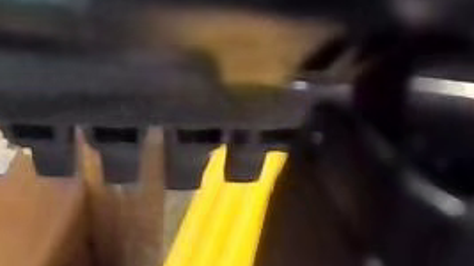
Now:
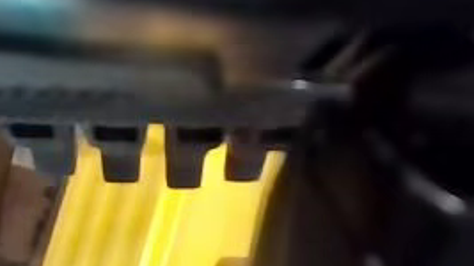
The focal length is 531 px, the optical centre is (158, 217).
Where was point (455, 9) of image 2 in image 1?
on the gripper
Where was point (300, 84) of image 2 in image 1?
on the gripper
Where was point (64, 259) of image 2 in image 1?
out of view
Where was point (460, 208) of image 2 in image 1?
on the gripper
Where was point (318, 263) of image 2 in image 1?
on the gripper
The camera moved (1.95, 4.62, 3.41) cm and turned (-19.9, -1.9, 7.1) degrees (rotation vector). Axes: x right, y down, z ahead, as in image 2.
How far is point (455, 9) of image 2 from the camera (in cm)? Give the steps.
Same point in image 1: it moves with the camera, so can't triangulate
Depth by eye ≈ 4.5 cm
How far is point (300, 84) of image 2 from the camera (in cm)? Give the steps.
Same point in image 1: it moves with the camera, so can't triangulate
Depth by eye ≈ 5.7 cm
